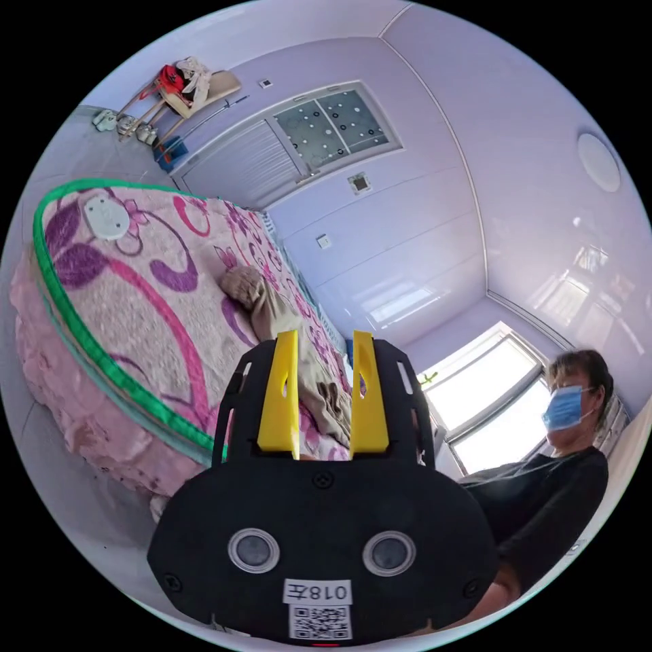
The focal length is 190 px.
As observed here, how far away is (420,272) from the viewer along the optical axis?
7.386 ft

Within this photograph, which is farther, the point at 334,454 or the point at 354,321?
the point at 354,321

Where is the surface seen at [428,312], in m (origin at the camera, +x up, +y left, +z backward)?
(0.292, -1.496, -2.594)

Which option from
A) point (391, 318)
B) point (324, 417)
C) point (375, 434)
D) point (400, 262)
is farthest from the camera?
point (391, 318)

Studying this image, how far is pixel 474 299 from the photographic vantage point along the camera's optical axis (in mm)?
2631

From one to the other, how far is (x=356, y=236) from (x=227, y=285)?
1895mm

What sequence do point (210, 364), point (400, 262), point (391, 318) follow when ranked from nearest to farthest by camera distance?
point (210, 364) → point (400, 262) → point (391, 318)

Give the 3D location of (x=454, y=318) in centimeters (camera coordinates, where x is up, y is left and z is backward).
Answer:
(22.3, -207.1, -273.4)

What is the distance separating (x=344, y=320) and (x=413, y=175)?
1969 mm

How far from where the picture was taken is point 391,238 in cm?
197.1

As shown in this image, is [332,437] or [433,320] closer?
[332,437]

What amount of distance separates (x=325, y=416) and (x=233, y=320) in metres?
0.346

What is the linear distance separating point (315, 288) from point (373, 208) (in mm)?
1114

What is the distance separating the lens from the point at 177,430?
0.165 meters

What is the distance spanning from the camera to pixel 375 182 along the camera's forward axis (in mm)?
1620

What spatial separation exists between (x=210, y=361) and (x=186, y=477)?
16.4 centimetres

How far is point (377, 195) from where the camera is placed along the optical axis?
1.700 metres

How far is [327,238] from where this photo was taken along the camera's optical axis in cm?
188.3

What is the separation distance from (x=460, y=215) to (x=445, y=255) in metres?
0.617

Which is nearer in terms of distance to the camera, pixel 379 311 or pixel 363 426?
pixel 363 426

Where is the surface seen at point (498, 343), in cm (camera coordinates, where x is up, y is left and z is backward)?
(-16.9, -249.2, -211.1)

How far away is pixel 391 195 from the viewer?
1.715m

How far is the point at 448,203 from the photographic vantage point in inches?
70.68
